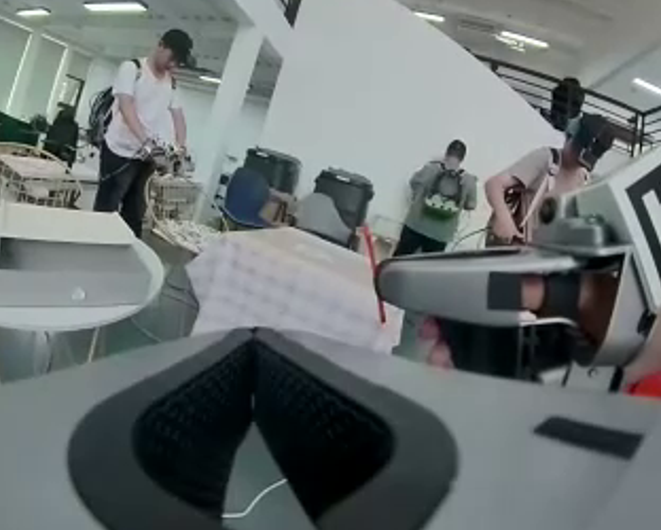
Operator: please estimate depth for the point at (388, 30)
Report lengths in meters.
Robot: 3.39 m
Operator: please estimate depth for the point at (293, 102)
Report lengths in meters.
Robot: 3.69 m
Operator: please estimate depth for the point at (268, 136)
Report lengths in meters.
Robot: 3.79 m
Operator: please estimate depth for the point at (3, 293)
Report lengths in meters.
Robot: 0.31 m
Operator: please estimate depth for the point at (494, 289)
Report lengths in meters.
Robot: 0.16 m
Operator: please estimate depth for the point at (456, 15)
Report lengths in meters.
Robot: 6.02 m
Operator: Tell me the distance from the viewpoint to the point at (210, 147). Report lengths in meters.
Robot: 3.08 m
